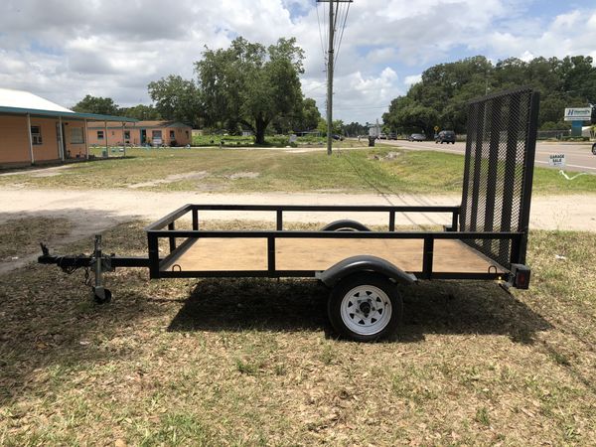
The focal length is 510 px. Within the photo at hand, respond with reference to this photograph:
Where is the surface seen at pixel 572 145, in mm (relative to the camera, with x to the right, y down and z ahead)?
(25029, -7106, 46219)

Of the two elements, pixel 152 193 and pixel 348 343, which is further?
pixel 152 193

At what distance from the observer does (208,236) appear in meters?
4.18

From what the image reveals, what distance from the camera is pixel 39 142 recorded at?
30.0 m

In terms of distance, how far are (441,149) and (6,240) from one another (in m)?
38.3

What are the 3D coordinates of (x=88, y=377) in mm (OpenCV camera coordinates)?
(-1449, 1071, 3516)

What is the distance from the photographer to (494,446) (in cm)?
280

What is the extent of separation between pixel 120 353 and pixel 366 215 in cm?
720

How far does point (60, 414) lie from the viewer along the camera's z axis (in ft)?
10.1

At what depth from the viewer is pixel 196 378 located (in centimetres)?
353

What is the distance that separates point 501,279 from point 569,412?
4.04 ft

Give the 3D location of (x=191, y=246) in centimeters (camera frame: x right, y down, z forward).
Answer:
(-110, 24, 523)

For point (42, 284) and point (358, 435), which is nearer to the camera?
point (358, 435)

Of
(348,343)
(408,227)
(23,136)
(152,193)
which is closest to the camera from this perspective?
(348,343)

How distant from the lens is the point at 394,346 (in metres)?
4.07

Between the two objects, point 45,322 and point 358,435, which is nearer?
point 358,435

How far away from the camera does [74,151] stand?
34875 mm

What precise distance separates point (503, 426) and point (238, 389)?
1654 millimetres

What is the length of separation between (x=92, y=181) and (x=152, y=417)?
16851mm

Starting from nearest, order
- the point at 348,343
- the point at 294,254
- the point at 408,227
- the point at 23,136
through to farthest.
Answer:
the point at 348,343 → the point at 294,254 → the point at 408,227 → the point at 23,136

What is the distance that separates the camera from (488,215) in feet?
15.9

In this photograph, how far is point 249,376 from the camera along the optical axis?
11.7ft

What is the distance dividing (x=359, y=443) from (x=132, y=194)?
41.6ft
